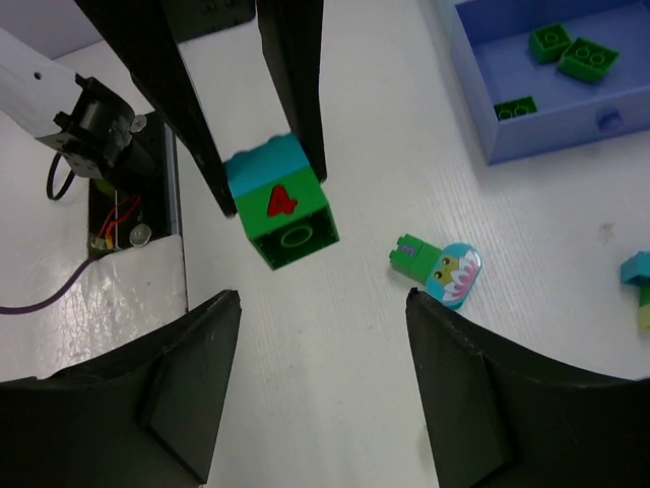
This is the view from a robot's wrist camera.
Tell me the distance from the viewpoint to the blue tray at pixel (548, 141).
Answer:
0.400 meters.
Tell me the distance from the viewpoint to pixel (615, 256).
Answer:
0.370 meters.
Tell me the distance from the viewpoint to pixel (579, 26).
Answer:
0.459 meters.
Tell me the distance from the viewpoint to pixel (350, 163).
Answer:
0.469 meters.
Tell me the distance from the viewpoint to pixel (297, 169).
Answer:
0.150 meters.
